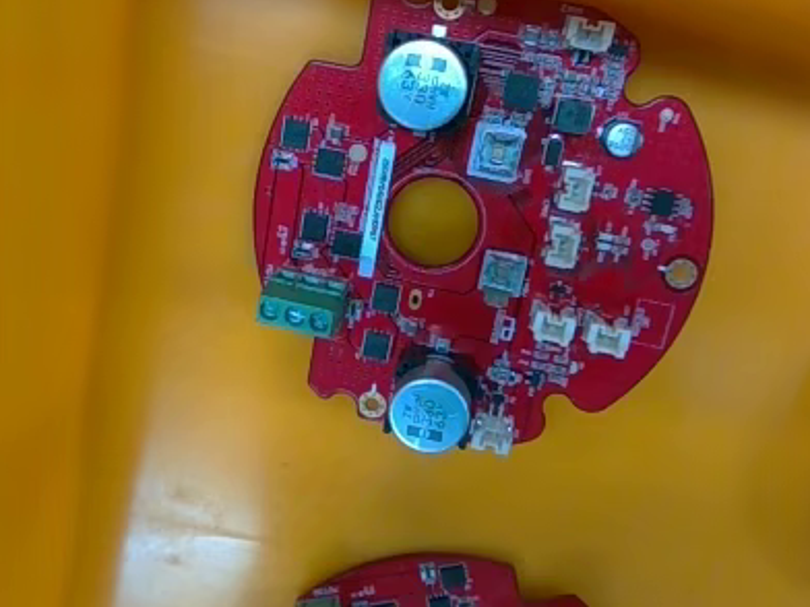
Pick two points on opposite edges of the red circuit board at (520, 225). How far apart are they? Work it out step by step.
Physical size ~ 9.1 cm
Edge pixels: (258, 173), (706, 262)
Apparent size = sqrt((706 - 258)**2 + (262 - 173)**2) = 457 px
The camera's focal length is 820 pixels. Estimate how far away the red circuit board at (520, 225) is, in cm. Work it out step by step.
Depth = focal length * physical size / apparent size = 820 * 9.1 / 457 = 16.3 cm
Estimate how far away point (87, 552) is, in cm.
19.7
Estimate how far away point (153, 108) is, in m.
0.166
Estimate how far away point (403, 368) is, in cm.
16.5
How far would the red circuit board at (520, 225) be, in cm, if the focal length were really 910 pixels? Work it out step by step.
Depth = focal length * physical size / apparent size = 910 * 9.1 / 457 = 18.1 cm
